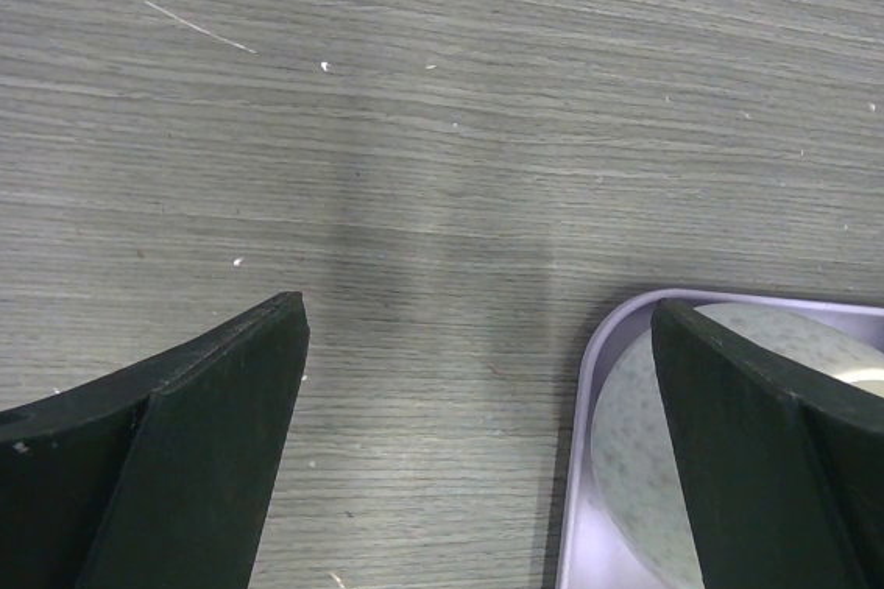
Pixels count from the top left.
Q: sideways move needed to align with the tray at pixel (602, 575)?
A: Estimate: 4.6 cm to the right.
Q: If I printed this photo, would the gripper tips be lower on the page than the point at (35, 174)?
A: Yes.
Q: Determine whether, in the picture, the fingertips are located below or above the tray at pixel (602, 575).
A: In the picture, the fingertips are above the tray at pixel (602, 575).
